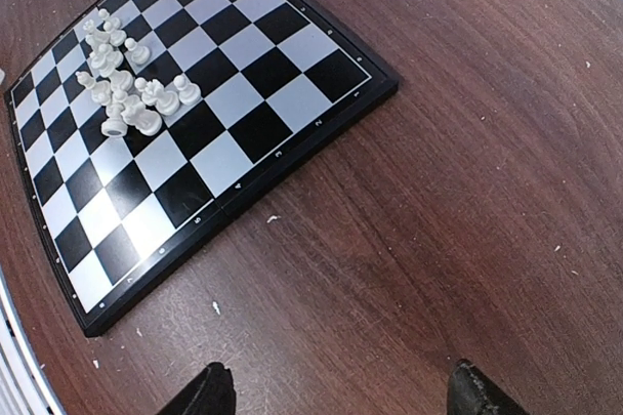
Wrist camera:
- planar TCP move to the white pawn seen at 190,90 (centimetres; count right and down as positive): (-10, -7)
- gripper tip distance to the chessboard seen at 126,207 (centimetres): 19
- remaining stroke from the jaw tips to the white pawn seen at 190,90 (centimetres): 16
